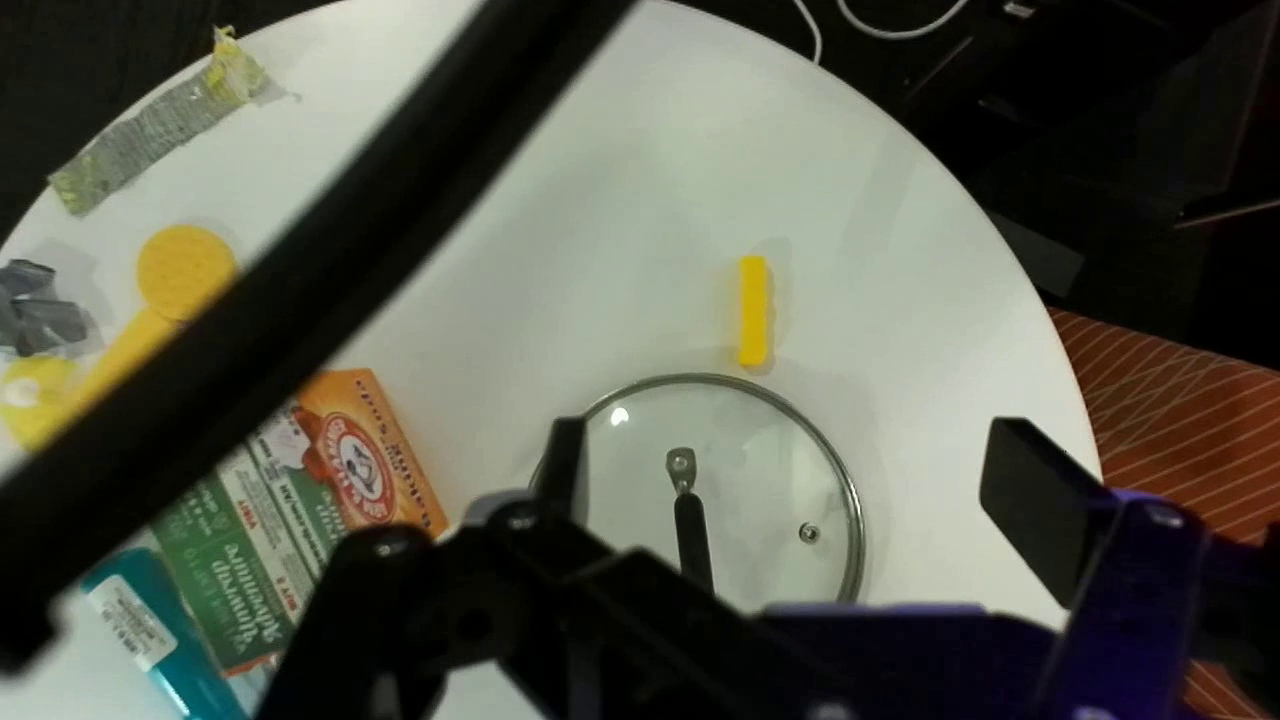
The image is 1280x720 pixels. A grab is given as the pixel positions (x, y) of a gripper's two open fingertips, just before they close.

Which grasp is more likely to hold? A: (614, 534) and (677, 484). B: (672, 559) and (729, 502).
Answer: B

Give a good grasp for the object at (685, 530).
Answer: [[650, 521], [725, 514]]

